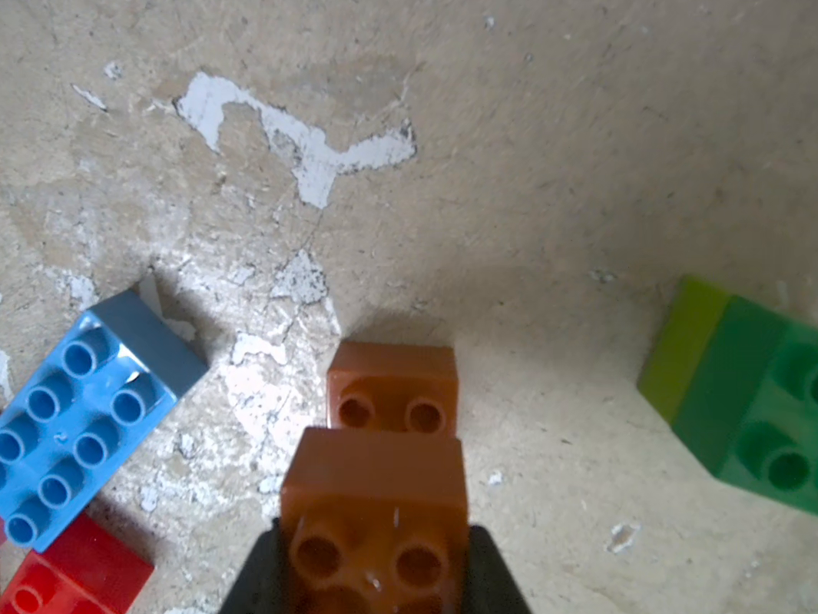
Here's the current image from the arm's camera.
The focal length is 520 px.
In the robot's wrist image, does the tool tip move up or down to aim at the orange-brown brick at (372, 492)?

Up

